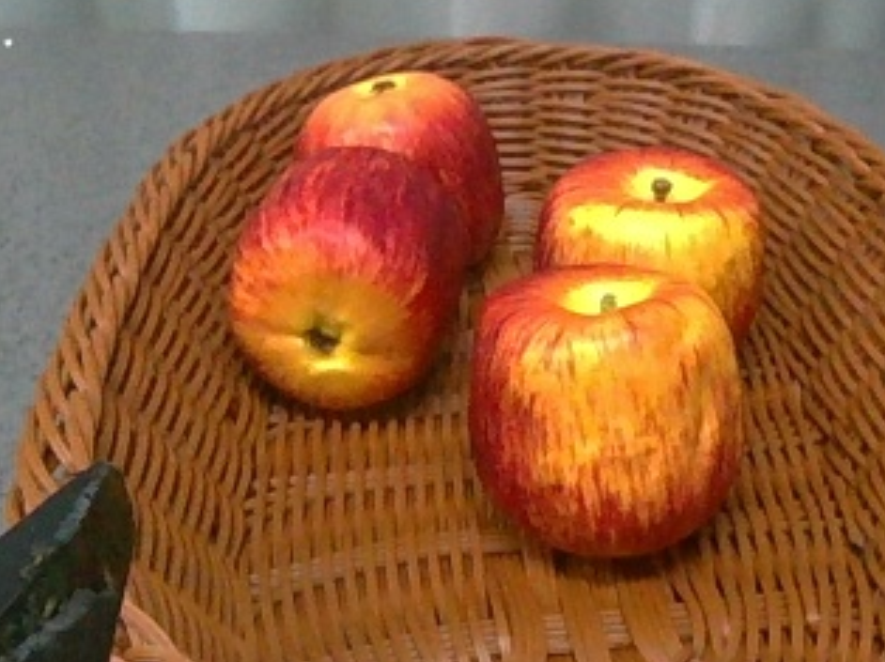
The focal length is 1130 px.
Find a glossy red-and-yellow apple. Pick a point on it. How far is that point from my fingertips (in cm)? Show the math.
Where the fingertips would meet: at (582, 481), depth ≈ 10.2 cm
Glossy red-and-yellow apple: at (424, 116), depth ≈ 36.3 cm
Ahead = object depth − fingertip depth = 36.3 − 10.2 = 26.1 cm
Right of the fingertips ≈ -2.8 cm
Down from the fingertips ≈ -6.3 cm
Distance = √(ahead² + right² + down²) = √(26.1² + (-2.8)² + (-6.3)²) = 27.0 cm
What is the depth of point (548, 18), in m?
0.67
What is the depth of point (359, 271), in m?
0.30
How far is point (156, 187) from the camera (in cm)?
34.4
